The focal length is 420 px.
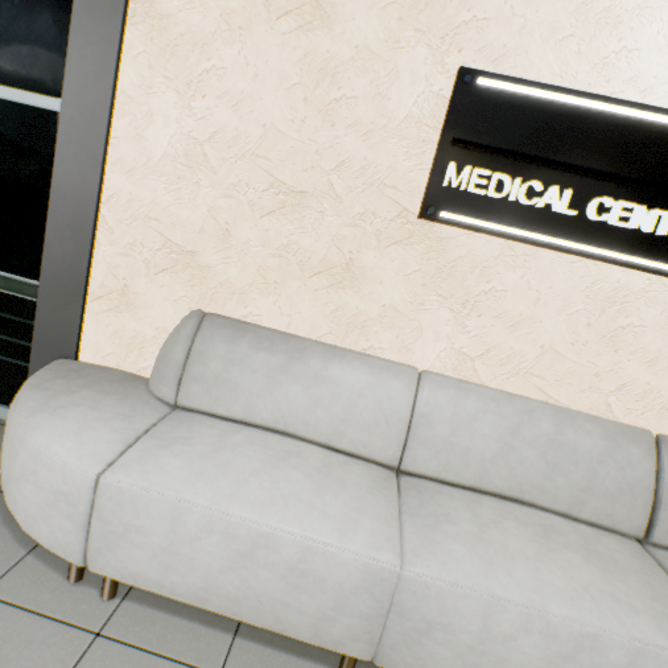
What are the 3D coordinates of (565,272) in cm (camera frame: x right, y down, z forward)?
(119, -33, 218)

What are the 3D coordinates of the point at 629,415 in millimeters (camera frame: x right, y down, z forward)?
(1565, 420, 2308)

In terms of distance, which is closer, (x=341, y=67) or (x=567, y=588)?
(x=567, y=588)

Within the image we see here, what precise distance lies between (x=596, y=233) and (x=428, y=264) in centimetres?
82

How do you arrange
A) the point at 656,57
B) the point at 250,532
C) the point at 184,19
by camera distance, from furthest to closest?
the point at 184,19
the point at 656,57
the point at 250,532

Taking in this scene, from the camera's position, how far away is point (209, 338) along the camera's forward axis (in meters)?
2.25

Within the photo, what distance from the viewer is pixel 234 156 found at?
2.22 meters

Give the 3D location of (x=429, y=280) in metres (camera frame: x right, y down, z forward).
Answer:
(0.51, -0.30, 2.26)

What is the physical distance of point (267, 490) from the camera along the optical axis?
178 cm

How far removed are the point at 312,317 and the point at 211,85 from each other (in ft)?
4.46

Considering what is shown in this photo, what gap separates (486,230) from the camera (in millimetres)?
2120

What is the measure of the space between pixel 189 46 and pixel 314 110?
75cm

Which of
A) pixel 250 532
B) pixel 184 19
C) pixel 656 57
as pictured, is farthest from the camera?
pixel 184 19

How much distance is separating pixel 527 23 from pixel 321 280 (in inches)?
63.4

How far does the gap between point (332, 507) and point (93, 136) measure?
90.1 inches

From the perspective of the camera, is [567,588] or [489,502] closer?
[567,588]

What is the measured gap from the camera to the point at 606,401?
231 cm

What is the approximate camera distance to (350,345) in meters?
2.39

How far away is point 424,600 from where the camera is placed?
1630 mm

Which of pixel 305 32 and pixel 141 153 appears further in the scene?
pixel 141 153

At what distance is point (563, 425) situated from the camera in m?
2.17

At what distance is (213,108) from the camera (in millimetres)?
2174

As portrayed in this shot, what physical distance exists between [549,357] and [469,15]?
177 centimetres
